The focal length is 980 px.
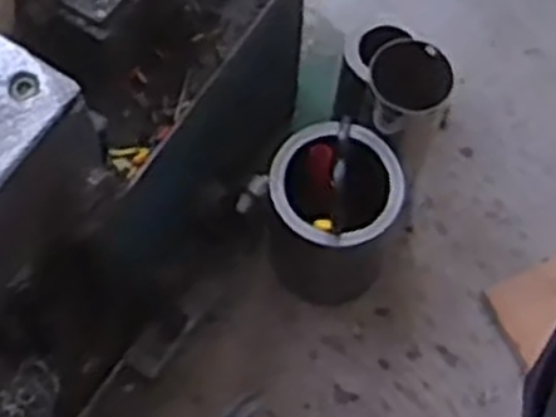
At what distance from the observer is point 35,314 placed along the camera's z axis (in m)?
0.89

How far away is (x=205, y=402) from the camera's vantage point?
3.175ft

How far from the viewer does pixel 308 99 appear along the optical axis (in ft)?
3.68

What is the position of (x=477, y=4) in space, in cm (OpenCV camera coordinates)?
(24.5, -25.1, 119.6)

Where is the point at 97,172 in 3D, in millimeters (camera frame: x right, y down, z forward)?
(-124, -25, 669)

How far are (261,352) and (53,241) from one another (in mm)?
360

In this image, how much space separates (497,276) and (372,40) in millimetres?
277

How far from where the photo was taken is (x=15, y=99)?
0.60 metres

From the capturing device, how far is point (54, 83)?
60.8 cm

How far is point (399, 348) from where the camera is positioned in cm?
101.1

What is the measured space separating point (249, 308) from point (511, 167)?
1.080 feet

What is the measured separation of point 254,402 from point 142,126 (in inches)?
12.66

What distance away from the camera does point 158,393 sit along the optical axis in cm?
97.5

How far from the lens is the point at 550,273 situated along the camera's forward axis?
1.03 meters

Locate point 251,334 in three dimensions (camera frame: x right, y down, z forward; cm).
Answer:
(-2.7, 12.5, 100.2)

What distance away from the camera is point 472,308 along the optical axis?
1024 mm
